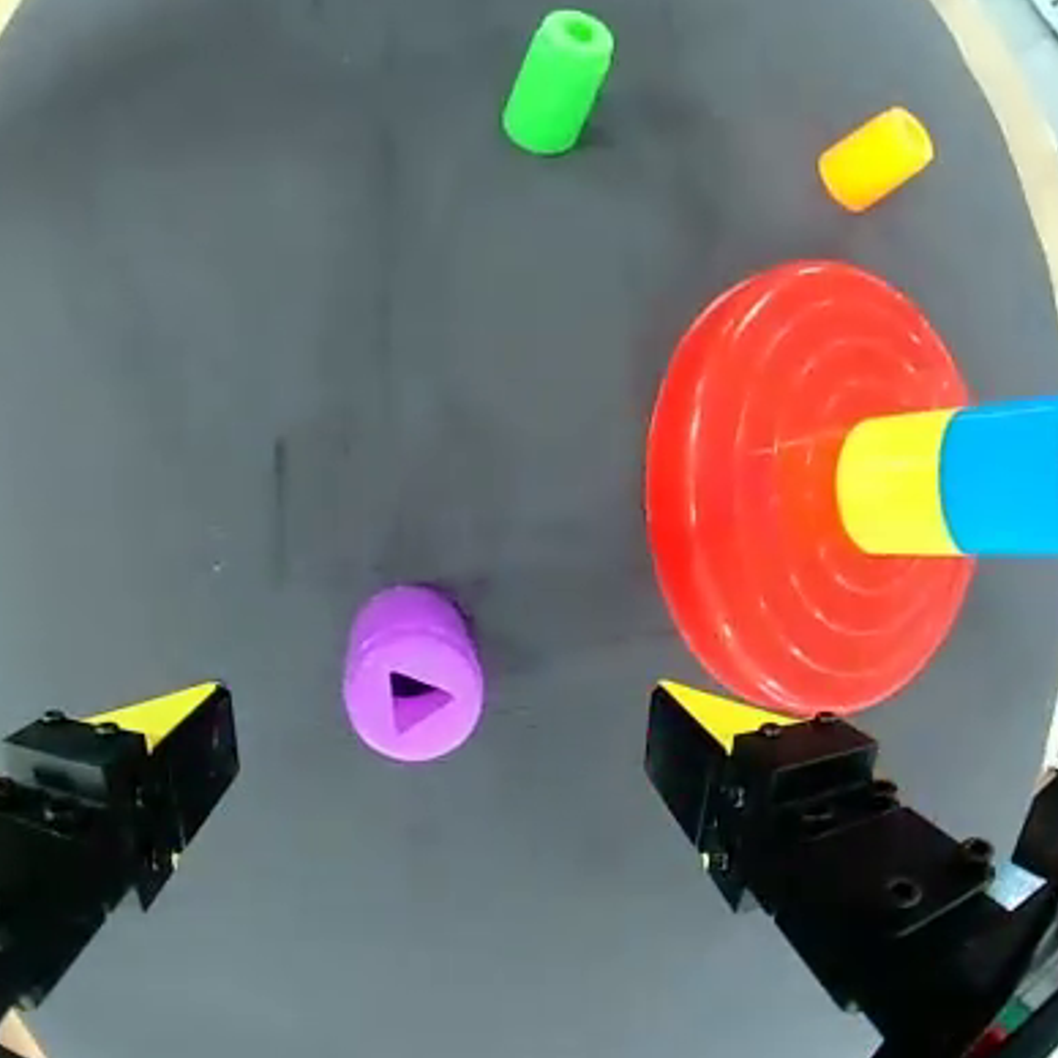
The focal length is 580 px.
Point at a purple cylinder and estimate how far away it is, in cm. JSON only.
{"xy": [413, 672], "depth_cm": 11.5}
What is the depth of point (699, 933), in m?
0.177
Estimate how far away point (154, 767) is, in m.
0.078
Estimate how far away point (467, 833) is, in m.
0.171
